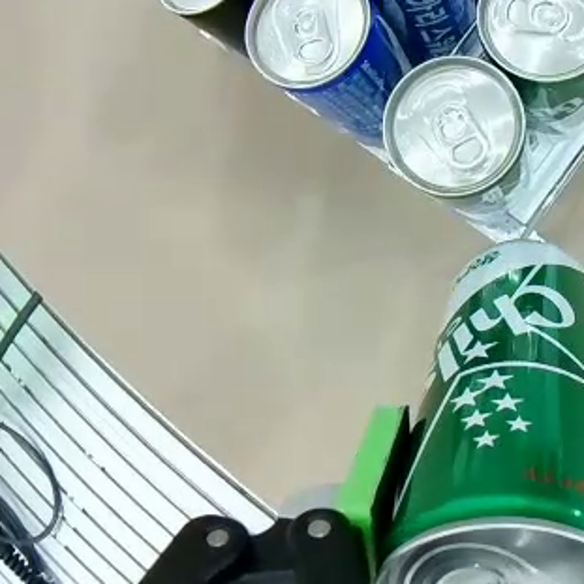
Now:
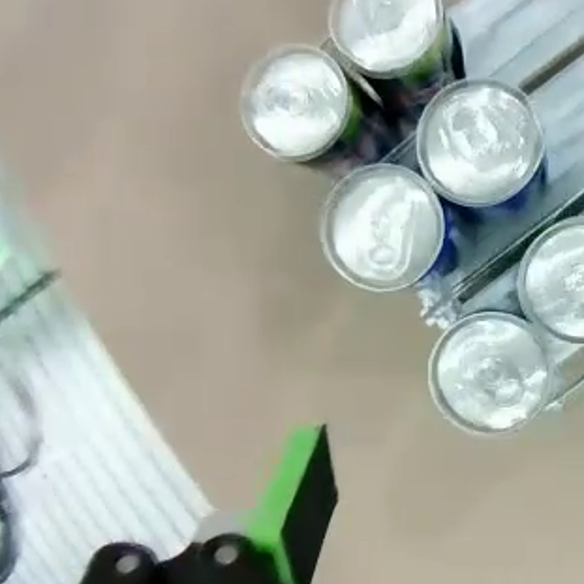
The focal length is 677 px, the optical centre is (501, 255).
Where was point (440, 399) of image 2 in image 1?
[410, 176]
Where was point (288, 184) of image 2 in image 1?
[229, 103]
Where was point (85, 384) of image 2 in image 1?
[90, 414]
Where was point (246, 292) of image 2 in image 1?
[212, 223]
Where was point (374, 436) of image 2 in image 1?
[379, 332]
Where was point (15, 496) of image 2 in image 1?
[52, 562]
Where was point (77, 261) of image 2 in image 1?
[43, 258]
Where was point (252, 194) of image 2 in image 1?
[197, 125]
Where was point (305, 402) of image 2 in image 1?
[298, 319]
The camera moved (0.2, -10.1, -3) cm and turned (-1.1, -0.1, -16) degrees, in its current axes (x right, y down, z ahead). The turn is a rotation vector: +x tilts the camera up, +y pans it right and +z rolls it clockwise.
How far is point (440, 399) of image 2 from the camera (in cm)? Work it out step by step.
In image 1: (410, 176)
Lens distortion: small
With the camera's turn undone = (410, 176) rotated by (1.1, 0.1, 16) degrees = (438, 141)
Disparity in y = 141 − 399 = -258 px
Pixels from centre = 141 − 255 = -114 px
Depth = (focal length × move down − pixels from centre × move ahead) ÷ disparity = (677 × (-10.1) − (-114) × (-3)) ÷ (-258) = (-6837.7 − 342) ÷ (-258) = -7179.7 ÷ (-258) = 27.8 cm
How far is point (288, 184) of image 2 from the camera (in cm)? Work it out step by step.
In image 1: (229, 103)
Lens distortion: too large to triangulate
Depth ≈ 42.3 cm
